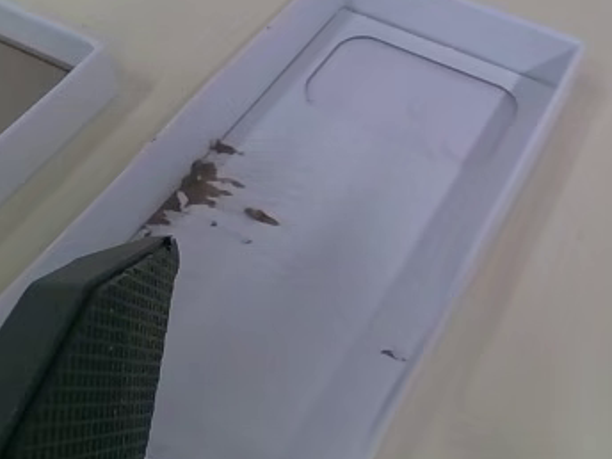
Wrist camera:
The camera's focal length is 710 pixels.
Depth of pixel (497,426) from the viewer? Answer in inches. Leave out the unit.
6.8
Determine the distance from pixel (41,450) to pixel (493,285). Answer in inches. Leave out the unit.
6.1
Compared to pixel (166,297), how much farther from the lens is pixel (390,230)? Answer in inches. Leave out the unit.
4.5
Estimate how far pixel (166,297) lies from pixel (43,32) in the physical scene. Answer in inches. Leave out the unit.
7.6
Give an estimate of the distance between pixel (497,426) and pixel (56,385). Answer in inches. Leave out the unit.
5.2
Work out whether pixel (43,32) or pixel (56,385) is the more distant one.
pixel (43,32)
Is the camera closer to pixel (493,285) than to pixel (41,450)? Write 1 for yes and 0 for no.
0
